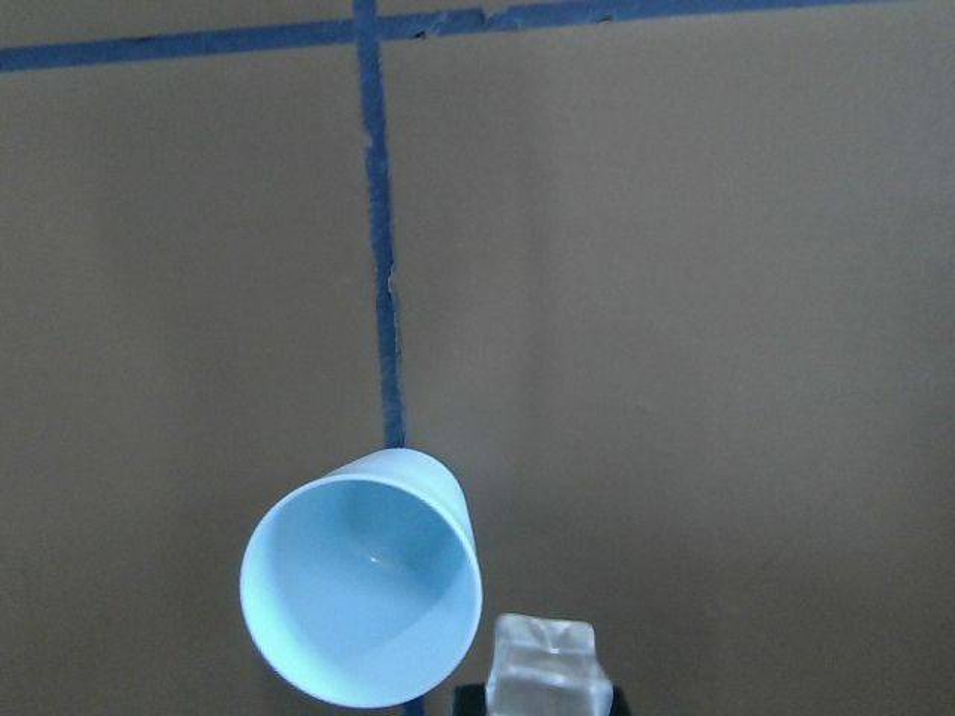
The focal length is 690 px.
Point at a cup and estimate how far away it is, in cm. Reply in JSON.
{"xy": [360, 582], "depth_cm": 28.5}
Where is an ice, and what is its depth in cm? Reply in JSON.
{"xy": [545, 671], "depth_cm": 14.2}
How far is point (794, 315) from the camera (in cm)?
28.4
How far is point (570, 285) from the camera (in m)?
0.288
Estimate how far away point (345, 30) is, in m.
0.282
